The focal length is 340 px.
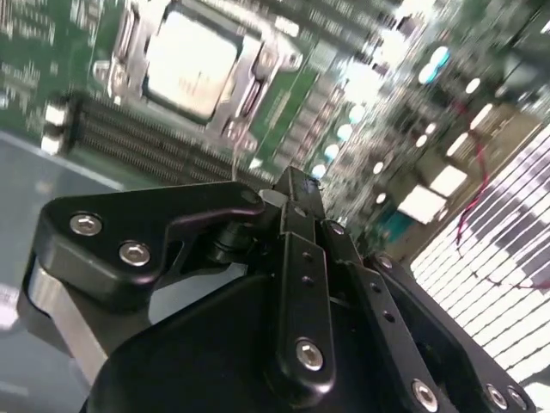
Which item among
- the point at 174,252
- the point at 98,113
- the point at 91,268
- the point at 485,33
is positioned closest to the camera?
the point at 91,268

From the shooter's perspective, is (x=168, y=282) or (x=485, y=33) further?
(x=485, y=33)

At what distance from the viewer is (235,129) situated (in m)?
0.205

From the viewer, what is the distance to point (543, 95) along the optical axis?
0.533 ft

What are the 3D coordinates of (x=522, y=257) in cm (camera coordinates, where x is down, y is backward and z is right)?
(3.7, -23.6, 17.5)

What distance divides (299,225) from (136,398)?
7.0 cm

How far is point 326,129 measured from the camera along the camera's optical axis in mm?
207

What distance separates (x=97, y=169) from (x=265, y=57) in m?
0.134

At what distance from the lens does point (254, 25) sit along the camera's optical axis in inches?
6.94

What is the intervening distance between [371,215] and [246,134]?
0.339 ft

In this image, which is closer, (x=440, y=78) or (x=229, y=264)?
(x=229, y=264)

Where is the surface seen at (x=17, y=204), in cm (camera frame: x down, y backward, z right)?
(0.0, -18.1, -13.8)

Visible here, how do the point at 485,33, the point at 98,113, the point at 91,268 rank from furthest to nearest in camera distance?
the point at 98,113
the point at 485,33
the point at 91,268

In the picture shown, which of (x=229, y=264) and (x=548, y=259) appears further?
(x=548, y=259)

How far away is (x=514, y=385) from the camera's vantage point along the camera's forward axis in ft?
0.278

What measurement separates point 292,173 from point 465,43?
119 mm

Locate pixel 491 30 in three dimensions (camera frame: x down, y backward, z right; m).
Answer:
(-0.090, -0.174, 0.112)

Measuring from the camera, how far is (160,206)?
8.6cm

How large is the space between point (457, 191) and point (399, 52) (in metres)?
0.083

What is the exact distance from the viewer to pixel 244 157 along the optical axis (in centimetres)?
21.9

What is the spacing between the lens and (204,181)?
22.9cm

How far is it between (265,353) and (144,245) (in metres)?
0.033

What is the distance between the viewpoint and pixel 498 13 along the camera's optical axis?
0.555 feet
